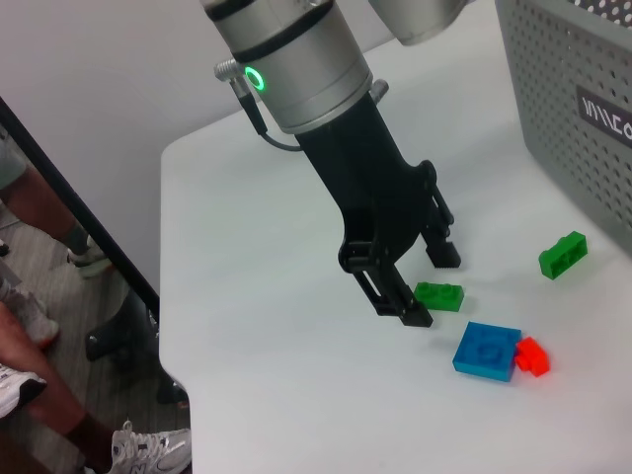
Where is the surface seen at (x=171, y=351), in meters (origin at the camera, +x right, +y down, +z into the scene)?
(-0.118, 0.087, 0.471)

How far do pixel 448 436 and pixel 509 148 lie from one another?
265 mm

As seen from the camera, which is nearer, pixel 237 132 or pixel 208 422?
pixel 208 422

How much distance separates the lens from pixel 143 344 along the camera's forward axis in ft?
5.17

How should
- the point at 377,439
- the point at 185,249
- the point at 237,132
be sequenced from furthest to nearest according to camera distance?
1. the point at 237,132
2. the point at 185,249
3. the point at 377,439

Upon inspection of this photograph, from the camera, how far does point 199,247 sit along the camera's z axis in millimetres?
565

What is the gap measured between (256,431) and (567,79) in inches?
11.10

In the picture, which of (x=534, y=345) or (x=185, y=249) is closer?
(x=534, y=345)

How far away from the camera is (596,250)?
38.9 cm

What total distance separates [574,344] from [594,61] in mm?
155

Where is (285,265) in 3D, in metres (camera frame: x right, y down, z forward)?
(-0.030, 0.021, 0.497)

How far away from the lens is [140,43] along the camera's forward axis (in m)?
0.70

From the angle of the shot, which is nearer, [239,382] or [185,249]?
[239,382]

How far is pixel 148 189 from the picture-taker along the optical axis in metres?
0.81

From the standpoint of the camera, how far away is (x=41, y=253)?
2.29m

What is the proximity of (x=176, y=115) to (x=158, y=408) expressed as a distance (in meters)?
0.91

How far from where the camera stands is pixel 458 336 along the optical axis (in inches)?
14.93

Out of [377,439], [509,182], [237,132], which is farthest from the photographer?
[237,132]

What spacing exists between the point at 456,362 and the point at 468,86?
0.34 metres

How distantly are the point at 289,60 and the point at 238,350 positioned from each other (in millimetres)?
241

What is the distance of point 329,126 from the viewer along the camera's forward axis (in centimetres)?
29.3

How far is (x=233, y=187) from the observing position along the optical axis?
2.052 ft

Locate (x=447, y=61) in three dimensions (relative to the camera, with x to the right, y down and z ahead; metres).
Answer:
(0.137, -0.194, 0.656)
